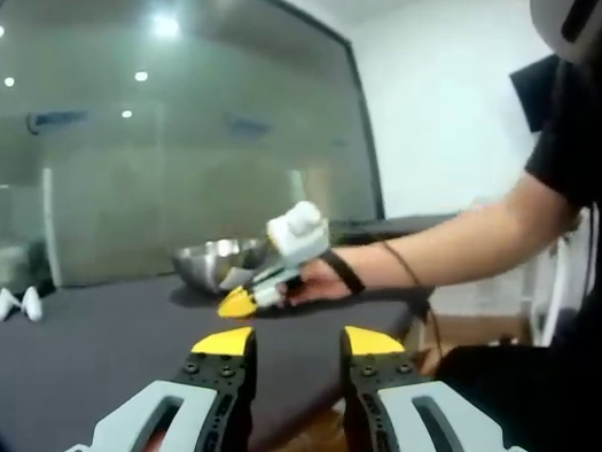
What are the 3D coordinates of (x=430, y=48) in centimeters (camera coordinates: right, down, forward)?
(94.7, -126.3, 121.7)

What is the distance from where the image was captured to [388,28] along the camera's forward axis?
1369mm

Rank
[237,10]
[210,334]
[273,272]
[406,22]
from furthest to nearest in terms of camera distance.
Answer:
[406,22], [237,10], [273,272], [210,334]

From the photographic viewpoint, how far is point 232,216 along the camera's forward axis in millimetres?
922

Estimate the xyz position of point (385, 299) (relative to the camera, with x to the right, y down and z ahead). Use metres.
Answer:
(0.126, 0.111, 0.335)

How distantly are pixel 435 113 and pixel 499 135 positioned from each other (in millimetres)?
482

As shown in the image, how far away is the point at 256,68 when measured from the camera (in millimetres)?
983

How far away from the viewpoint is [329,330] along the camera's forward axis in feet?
0.880

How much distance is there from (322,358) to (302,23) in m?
1.793

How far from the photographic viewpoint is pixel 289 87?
113.7cm

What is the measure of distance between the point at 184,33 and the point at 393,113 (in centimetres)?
144.9

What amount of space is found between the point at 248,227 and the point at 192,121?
482 millimetres

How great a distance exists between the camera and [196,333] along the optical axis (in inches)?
11.04

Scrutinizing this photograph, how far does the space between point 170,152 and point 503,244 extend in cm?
92.4

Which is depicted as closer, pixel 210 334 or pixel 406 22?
pixel 210 334

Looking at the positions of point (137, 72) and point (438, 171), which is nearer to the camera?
point (137, 72)

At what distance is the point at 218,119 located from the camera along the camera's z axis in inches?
34.13

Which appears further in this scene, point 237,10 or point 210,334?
point 237,10

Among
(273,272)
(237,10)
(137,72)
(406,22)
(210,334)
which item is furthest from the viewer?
(406,22)

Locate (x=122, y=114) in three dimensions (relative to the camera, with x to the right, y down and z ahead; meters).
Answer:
(-0.605, -0.368, 0.588)

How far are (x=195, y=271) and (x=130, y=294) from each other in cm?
24.4

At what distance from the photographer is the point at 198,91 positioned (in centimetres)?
79.3

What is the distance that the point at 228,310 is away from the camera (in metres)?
0.323
